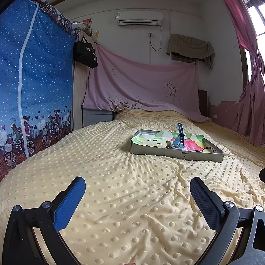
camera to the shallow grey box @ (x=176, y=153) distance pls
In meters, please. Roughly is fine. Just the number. 0.38
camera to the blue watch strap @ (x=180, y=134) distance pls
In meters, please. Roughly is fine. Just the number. 0.43
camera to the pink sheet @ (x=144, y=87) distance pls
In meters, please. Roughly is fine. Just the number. 1.79
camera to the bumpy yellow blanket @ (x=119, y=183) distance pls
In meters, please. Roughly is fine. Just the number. 0.25
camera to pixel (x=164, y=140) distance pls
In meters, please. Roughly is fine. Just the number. 0.57
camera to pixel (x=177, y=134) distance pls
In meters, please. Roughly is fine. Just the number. 0.61
